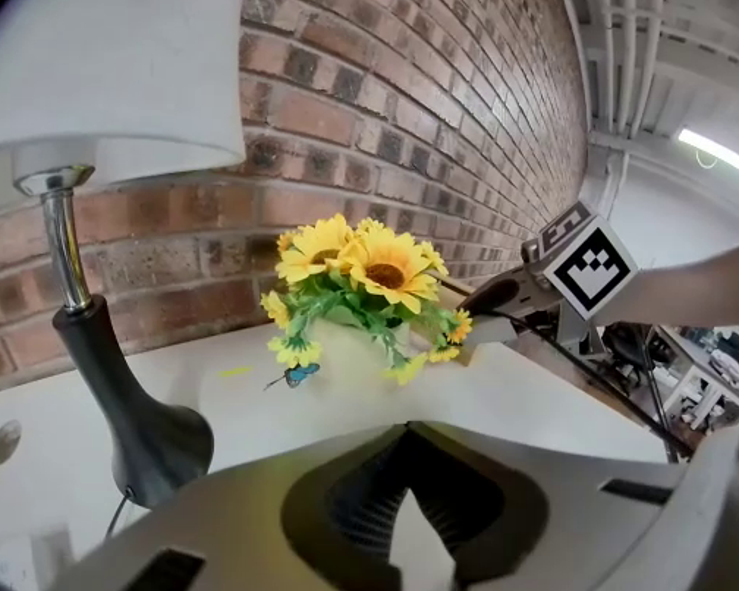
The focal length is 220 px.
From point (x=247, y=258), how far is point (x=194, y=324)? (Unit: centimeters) 11.1 centimeters
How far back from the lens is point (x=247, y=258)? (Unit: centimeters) 27.4 centimeters
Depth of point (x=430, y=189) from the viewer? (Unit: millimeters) 427 millimeters
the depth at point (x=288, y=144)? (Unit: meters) 0.246 meters
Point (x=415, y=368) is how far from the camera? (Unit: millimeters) 148 millimeters
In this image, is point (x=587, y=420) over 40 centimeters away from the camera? no
